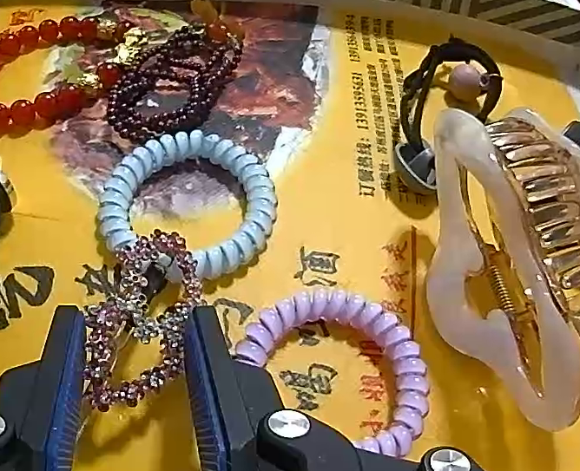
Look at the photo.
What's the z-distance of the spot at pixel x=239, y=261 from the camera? Roughly 5.9 inches.
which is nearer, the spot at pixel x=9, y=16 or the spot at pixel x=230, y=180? The spot at pixel x=230, y=180.
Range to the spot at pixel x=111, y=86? Roughly 7.4 inches.
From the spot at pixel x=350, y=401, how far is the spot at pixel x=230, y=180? Roughly 3.1 inches.
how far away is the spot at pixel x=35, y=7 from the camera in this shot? Roughly 8.8 inches.
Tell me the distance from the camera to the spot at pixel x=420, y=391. Roughly 5.3 inches.
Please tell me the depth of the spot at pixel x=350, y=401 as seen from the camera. Roughly 5.4 inches.
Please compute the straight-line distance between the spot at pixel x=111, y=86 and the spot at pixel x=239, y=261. Roughly 3.5 inches.
